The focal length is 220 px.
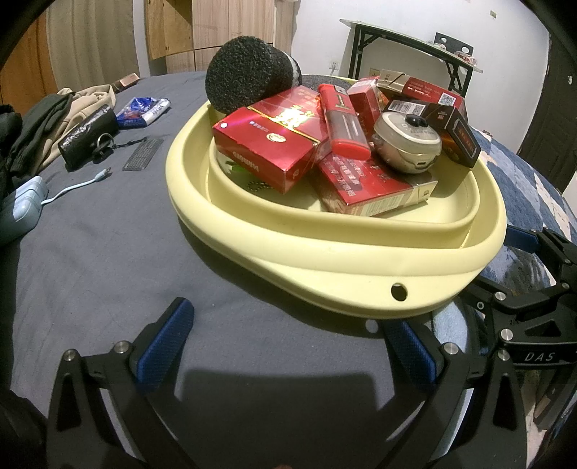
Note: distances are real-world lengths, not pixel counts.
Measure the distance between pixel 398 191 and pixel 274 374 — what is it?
0.113 metres

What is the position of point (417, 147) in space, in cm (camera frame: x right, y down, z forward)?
(7.6, -5.4, 10.1)

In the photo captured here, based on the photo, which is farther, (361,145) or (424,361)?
(361,145)

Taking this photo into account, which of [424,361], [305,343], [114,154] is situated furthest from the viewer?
[114,154]

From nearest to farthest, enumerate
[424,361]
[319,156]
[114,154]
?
[424,361], [319,156], [114,154]

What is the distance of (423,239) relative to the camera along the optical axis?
0.088m

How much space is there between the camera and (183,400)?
0.069m

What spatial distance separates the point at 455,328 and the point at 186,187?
153mm

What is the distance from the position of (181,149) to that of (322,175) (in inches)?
3.22

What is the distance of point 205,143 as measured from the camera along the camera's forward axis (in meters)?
0.140

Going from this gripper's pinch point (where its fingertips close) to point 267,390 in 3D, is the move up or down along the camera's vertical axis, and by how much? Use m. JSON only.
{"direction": "down", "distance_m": 0.027}

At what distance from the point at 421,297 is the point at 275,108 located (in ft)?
0.391

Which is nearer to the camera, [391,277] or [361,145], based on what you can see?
[391,277]

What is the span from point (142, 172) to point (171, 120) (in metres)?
0.092

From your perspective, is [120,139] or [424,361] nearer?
[424,361]

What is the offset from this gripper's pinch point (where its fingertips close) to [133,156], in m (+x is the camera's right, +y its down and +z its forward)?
(-0.139, -0.113, 0.027)

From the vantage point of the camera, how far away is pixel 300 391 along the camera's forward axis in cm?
7.7

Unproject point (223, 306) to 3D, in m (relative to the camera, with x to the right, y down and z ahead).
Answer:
(-0.028, 0.030, 0.096)

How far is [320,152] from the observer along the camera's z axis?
10.7cm

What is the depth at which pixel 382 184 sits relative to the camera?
4.39 inches

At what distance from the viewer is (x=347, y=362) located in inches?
3.32

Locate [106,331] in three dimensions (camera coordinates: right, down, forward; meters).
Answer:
(-0.094, 0.047, 0.080)

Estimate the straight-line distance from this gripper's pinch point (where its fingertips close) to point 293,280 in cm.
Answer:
6.2

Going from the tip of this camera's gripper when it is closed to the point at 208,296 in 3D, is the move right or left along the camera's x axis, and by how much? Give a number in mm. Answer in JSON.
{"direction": "left", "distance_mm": 36}

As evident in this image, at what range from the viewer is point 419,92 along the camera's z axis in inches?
4.79

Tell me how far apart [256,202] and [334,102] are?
0.255 feet

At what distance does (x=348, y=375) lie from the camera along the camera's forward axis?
8.1 cm
